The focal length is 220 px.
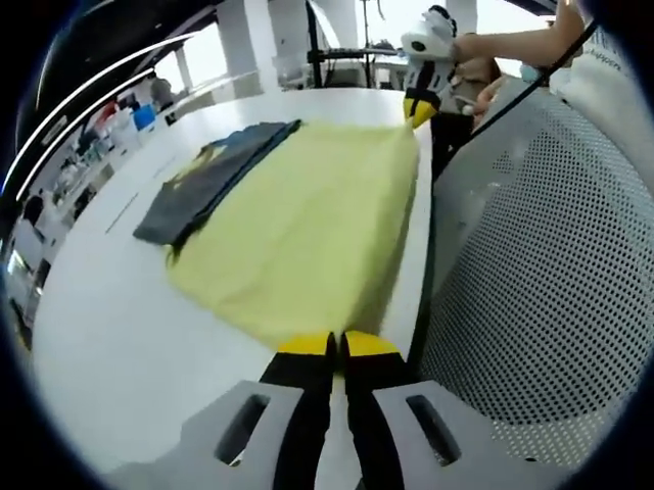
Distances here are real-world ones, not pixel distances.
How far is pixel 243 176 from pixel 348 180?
155 millimetres

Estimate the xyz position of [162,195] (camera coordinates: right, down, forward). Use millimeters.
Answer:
(-318, -82, 300)

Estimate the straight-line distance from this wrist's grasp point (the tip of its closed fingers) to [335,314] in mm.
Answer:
13

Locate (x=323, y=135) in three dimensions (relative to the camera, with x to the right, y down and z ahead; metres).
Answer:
(-0.021, -0.178, 0.337)

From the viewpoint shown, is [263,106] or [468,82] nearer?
[263,106]

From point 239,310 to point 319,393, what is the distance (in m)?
0.120

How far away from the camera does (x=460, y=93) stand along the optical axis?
3.720 ft

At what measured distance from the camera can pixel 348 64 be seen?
5.317 feet

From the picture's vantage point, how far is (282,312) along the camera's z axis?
152 mm

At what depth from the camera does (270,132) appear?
1.176 feet

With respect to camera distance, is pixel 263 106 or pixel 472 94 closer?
pixel 263 106

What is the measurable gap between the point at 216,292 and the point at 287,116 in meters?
0.432

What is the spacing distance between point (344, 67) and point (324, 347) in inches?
93.42

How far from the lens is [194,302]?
0.168 meters

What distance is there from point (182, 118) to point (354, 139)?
1.116 metres

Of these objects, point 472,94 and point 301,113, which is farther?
point 472,94

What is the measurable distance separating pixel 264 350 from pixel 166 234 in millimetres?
215

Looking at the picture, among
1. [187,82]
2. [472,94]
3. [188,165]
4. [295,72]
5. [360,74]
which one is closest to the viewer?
[188,165]

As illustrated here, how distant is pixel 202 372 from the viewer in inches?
5.00

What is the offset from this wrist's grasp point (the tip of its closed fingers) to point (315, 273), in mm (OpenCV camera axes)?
(-14, -24, 46)

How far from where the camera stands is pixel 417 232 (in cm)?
19.5

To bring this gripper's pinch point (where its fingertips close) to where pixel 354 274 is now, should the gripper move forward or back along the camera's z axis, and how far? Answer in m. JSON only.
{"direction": "forward", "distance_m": 0.033}

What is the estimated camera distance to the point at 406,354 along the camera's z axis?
0.427 feet

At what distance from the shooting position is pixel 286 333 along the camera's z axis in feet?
0.463

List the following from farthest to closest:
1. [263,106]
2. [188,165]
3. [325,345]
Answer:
1. [263,106]
2. [188,165]
3. [325,345]

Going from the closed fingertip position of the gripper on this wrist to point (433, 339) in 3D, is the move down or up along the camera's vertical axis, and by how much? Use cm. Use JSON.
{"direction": "down", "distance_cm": 2.0}

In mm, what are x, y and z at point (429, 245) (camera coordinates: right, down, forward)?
(90, 5, 195)
